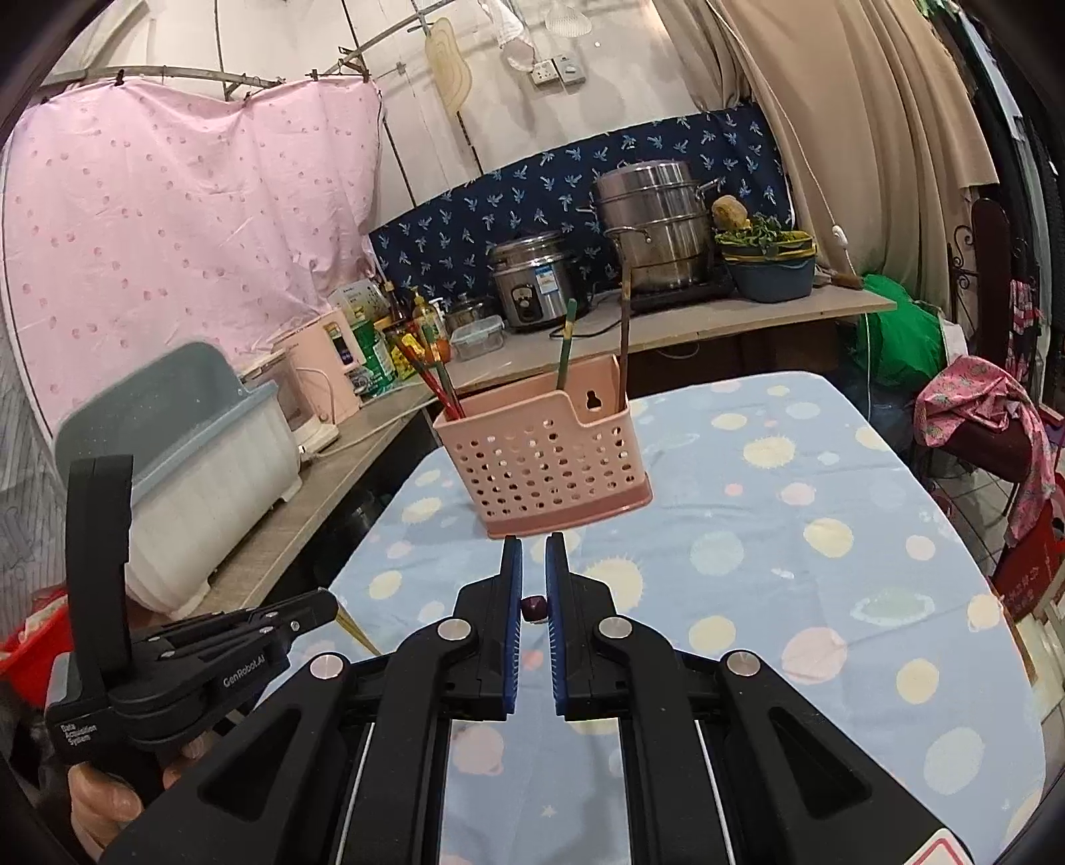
<question>I'm wondering whether the pink perforated utensil holder is less wide than 32 centimeters.
(A) Yes (B) No</question>
<answer>(A)</answer>
